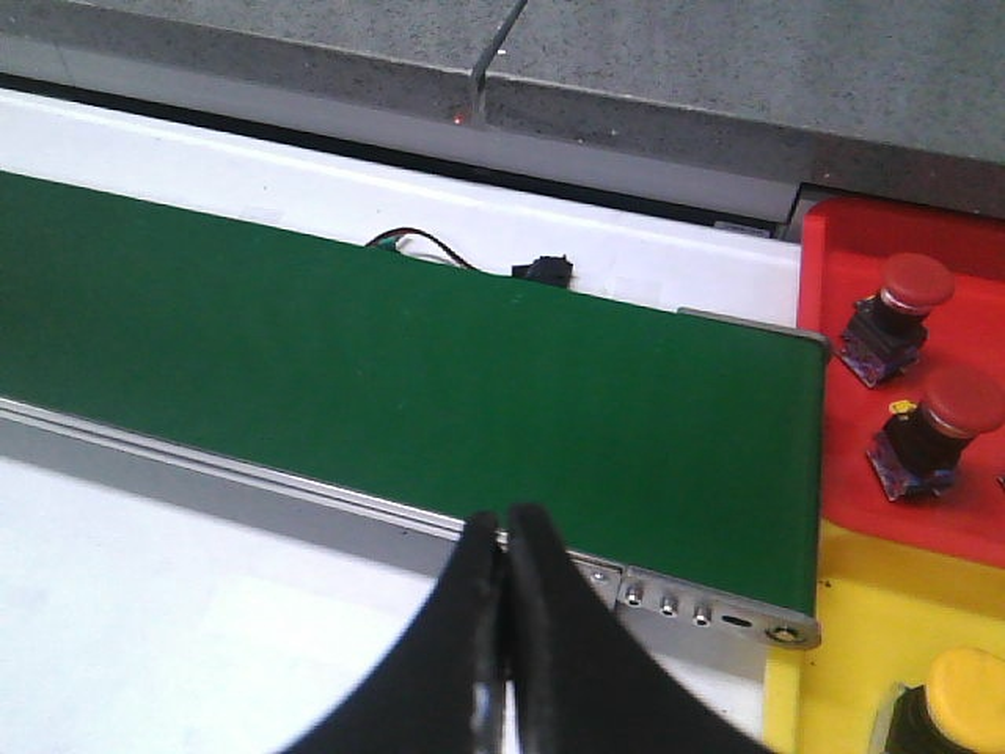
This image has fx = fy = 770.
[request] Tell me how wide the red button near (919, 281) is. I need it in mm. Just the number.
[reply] 35
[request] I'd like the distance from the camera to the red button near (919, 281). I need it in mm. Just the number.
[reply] 411
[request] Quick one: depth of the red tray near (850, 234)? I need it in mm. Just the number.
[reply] 526
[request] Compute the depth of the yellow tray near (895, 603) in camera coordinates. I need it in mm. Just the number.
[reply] 378
